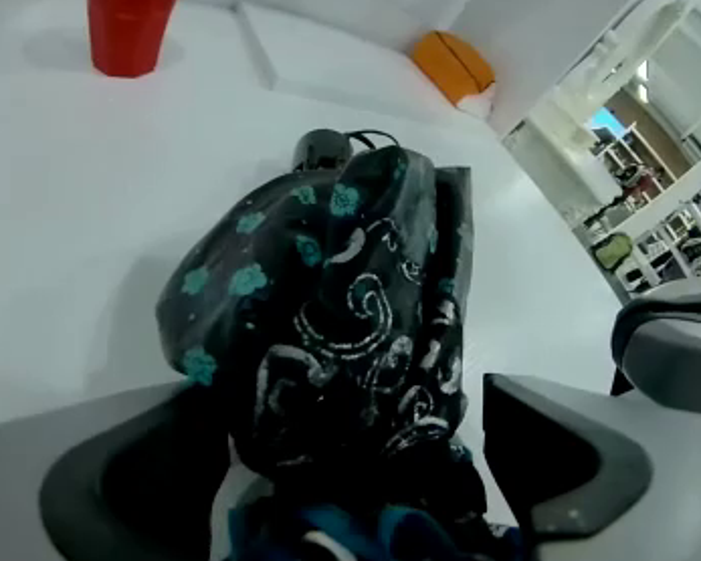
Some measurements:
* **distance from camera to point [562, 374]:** 25.7cm
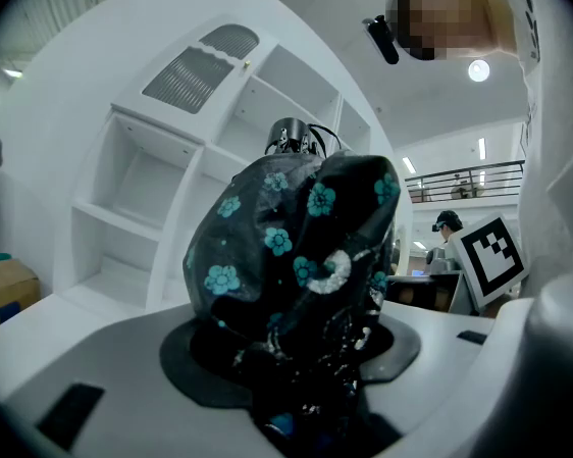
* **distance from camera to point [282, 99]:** 48.5cm
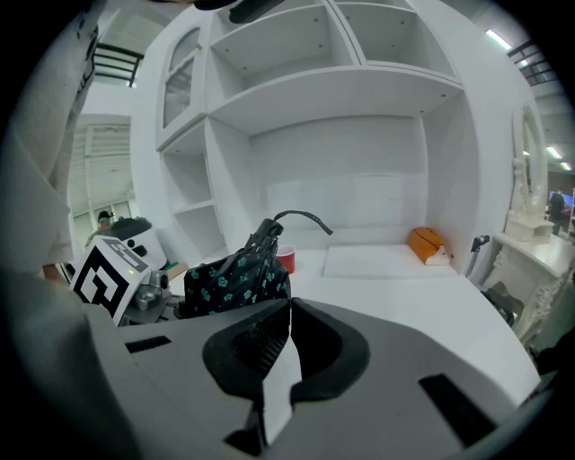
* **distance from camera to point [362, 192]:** 48.3cm
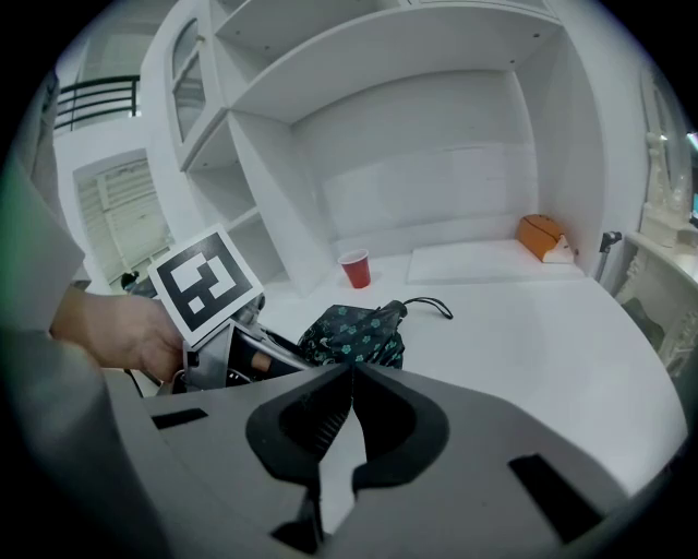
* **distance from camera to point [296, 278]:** 44.0cm
